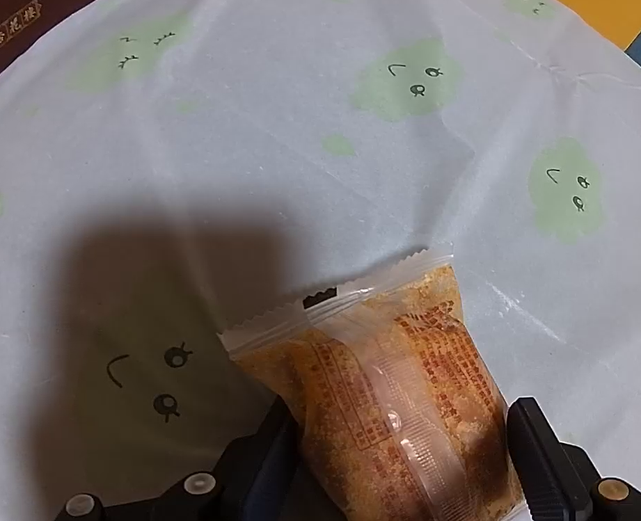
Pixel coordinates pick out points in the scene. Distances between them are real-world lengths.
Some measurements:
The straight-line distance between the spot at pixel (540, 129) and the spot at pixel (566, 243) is 3 inches.
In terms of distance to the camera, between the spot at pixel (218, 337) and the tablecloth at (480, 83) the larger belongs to the tablecloth at (480, 83).
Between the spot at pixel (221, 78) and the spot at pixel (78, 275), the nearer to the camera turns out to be the spot at pixel (78, 275).
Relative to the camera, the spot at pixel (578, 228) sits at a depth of 7 inches.
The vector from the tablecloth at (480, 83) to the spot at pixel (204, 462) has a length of 8 inches.
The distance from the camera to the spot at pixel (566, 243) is 6 inches.
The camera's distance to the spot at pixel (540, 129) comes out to 8 inches.
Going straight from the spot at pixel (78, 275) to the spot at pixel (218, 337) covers 2 inches.
